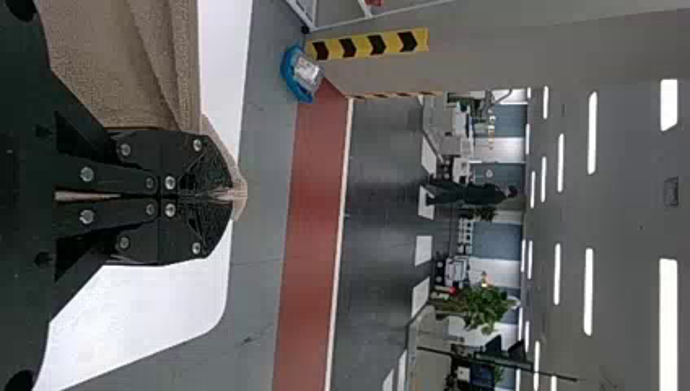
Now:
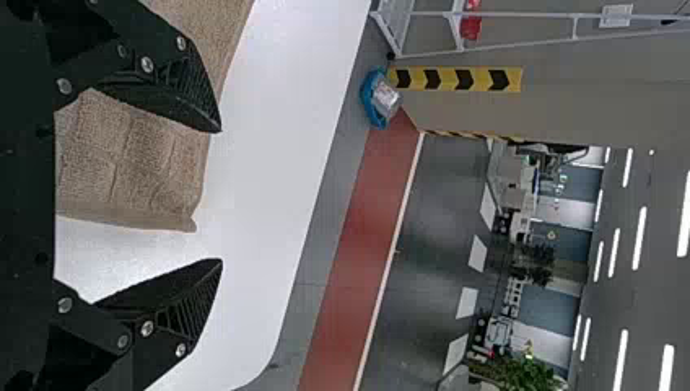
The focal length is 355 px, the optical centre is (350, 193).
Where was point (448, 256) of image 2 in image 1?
[397, 210]
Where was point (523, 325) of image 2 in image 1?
[477, 259]
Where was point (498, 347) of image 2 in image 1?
[458, 283]
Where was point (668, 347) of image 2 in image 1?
[588, 251]
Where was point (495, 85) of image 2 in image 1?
[405, 47]
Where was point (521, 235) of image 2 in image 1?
[463, 178]
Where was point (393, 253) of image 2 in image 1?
[342, 217]
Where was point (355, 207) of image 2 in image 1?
[297, 181]
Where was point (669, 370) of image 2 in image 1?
[590, 269]
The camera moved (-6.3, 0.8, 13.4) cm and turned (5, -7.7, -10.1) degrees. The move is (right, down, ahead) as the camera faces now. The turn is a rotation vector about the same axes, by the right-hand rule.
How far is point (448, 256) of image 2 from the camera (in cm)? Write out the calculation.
In image 1: (397, 210)
Lens distortion: small
Without the rotation = (397, 210) rotated by (-5, 7.7, 10.1) degrees = (440, 255)
Disparity in x = 440 - 448 = -8 px, too small to triangulate
Depth by eye ≈ 474.2 cm
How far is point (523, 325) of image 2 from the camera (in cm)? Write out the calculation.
In image 1: (477, 259)
Lens distortion: small
Without the rotation = (477, 259) rotated by (-5, 7.7, 10.1) degrees = (520, 324)
Disparity in x = 520 - 523 = -3 px, too small to triangulate
Depth by eye ≈ 1182.5 cm
